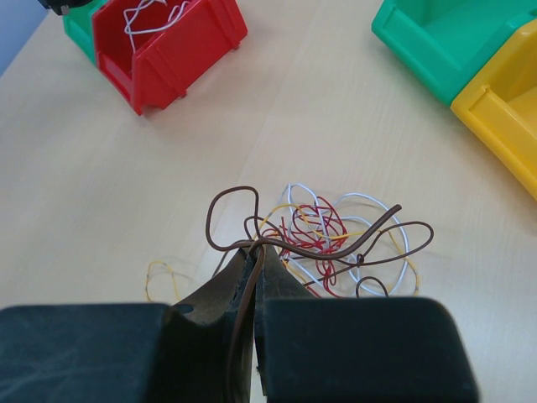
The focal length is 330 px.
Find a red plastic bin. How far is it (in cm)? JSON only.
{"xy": [170, 58], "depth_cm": 35.9}
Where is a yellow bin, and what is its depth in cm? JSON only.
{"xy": [497, 104], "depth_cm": 24.0}
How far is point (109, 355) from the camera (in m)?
0.03
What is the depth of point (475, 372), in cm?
22.0
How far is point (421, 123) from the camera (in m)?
0.30
